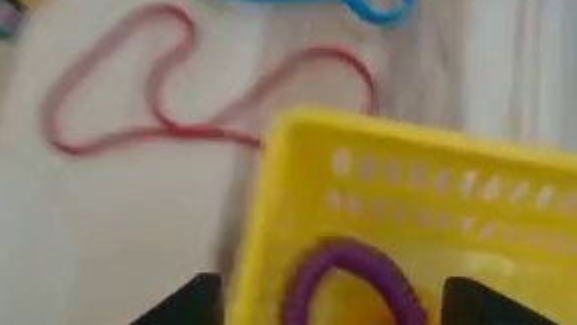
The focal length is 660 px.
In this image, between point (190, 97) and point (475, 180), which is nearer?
point (475, 180)

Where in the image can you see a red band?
[154,91]

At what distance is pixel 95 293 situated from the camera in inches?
8.26

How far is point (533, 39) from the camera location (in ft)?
0.813

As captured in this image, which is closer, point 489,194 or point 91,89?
point 489,194

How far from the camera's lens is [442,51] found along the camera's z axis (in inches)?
9.64

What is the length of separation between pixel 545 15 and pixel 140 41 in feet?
0.501

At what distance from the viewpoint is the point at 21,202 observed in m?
0.221

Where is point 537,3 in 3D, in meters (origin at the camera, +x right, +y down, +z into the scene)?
(0.094, -0.060, 0.253)

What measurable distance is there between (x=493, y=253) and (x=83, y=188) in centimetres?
13.8

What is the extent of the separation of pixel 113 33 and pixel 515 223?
0.513ft

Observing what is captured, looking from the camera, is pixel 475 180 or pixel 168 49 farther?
pixel 168 49

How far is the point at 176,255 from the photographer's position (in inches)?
8.47

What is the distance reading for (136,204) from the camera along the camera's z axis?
0.221m

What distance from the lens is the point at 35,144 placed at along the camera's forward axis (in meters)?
0.228

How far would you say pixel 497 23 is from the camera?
0.250m

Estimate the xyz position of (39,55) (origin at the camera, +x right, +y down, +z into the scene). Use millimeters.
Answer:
(-93, -39, 242)

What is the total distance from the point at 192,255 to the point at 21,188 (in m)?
0.064
